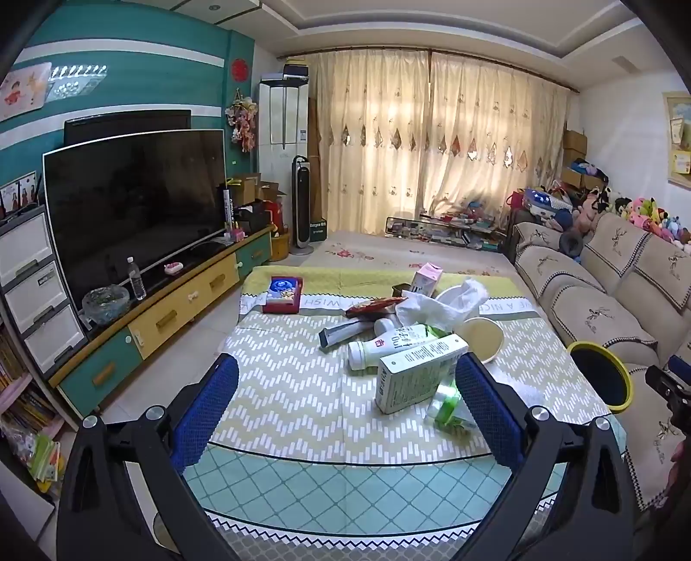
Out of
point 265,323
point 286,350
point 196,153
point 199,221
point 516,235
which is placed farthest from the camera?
point 516,235

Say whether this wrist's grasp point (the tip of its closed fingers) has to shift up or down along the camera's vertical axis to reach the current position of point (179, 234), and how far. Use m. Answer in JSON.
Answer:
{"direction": "up", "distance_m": 0.382}

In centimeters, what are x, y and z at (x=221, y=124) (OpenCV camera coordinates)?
(-109.8, -145.5, 191.0)

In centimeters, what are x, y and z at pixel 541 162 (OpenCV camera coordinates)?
(220.4, -136.5, 210.4)

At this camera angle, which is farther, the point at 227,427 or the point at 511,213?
the point at 511,213

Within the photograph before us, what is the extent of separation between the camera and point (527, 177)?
7.382 feet

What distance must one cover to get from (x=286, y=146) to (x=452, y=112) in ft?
5.875

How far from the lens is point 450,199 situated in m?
2.724

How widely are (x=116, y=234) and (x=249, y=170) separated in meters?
1.682

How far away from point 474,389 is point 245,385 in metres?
0.319

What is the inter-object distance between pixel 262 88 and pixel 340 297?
100.42 inches

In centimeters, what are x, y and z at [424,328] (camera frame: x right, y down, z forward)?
(11.9, 6.3, 37.2)

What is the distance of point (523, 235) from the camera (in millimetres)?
1902

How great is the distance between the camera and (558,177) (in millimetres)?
2022

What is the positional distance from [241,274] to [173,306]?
68.4 centimetres

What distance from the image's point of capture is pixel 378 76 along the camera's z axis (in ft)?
7.266

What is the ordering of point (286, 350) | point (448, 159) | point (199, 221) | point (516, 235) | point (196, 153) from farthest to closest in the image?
1. point (448, 159)
2. point (516, 235)
3. point (199, 221)
4. point (196, 153)
5. point (286, 350)

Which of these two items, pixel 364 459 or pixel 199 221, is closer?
pixel 364 459

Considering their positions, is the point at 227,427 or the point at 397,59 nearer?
the point at 227,427

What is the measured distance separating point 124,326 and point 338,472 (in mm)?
1301

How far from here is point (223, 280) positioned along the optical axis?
173.5 centimetres

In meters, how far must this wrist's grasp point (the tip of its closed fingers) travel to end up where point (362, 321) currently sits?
0.306

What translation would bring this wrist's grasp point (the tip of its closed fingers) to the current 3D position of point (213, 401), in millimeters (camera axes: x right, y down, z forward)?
(-47, 8, -48)

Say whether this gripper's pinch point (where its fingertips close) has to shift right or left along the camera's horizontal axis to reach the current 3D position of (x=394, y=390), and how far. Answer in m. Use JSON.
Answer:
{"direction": "right", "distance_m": 0.059}

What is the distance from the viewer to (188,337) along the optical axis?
56.46 inches

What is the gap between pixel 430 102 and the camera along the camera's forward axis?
7.342 feet

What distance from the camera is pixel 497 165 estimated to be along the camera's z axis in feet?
7.644
